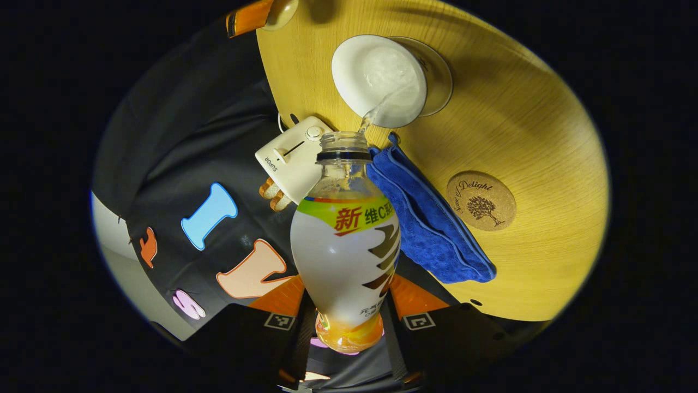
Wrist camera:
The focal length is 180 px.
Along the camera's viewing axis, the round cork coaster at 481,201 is 17.1 cm out.
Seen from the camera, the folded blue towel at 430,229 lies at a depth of 26.7 cm.
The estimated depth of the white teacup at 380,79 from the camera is 12.5 cm.
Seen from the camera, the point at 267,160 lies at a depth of 31.7 cm.
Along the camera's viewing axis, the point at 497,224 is 17.0 cm out.
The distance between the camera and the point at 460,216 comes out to 21.7 cm.
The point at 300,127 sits 33.4 cm from the camera.
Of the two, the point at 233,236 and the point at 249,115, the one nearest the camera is the point at 233,236.
